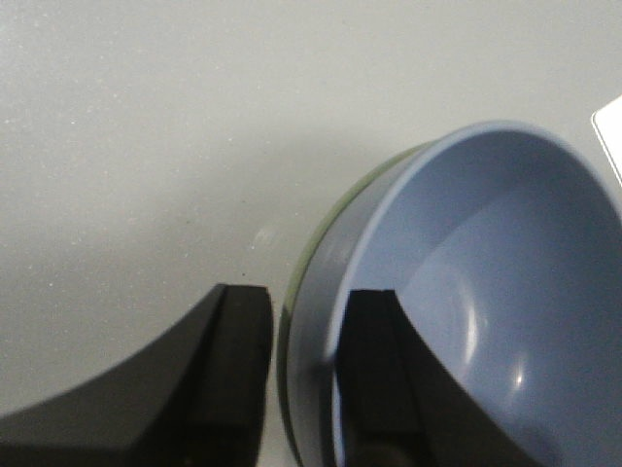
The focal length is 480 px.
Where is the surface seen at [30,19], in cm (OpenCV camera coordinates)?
(-10.4, -7.1, 17.7)

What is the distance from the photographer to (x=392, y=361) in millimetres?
87

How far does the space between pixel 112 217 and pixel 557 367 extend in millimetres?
176

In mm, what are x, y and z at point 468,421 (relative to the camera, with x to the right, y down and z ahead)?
(24, 32, 72)

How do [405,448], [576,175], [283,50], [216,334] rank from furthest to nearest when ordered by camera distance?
[283,50] > [576,175] > [216,334] > [405,448]

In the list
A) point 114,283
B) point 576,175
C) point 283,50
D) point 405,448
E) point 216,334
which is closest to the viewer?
point 405,448

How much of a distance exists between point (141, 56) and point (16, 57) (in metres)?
0.043

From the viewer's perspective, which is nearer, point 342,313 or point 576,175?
point 342,313

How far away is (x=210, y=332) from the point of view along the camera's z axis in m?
0.092

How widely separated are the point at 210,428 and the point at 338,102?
0.156 meters

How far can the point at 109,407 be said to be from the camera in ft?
0.217

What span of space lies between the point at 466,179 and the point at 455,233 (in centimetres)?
2.7

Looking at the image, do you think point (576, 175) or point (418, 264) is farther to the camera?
point (418, 264)

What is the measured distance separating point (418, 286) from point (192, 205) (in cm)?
9.3

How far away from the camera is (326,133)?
201 millimetres

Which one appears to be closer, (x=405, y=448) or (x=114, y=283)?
(x=405, y=448)

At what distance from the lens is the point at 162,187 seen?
0.185 m

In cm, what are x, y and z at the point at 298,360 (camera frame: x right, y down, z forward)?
(-0.3, 3.6, 11.6)

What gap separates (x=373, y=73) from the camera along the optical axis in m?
0.208

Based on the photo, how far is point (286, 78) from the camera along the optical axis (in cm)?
19.9

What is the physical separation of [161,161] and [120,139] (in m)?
0.017

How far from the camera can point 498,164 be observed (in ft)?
0.520

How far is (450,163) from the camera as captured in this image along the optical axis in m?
0.157
